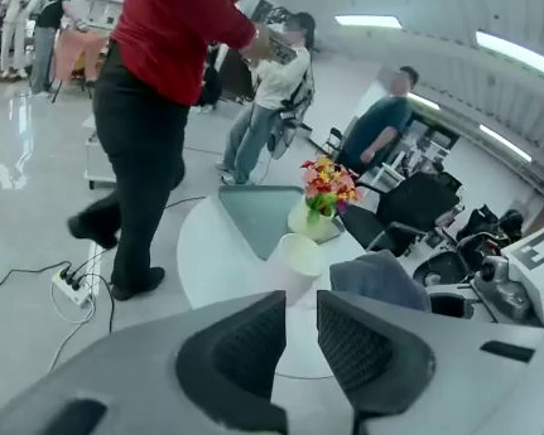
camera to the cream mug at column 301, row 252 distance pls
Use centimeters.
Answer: 29.9 centimeters or so.
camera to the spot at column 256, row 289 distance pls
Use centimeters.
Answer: 30.7 centimeters or so.
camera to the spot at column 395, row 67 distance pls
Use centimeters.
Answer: 276.0 centimeters or so.
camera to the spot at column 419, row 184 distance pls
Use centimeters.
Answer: 122.2 centimeters or so.
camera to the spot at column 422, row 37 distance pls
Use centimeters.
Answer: 147.9 centimeters or so.
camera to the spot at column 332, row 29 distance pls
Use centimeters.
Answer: 261.6 centimeters or so.
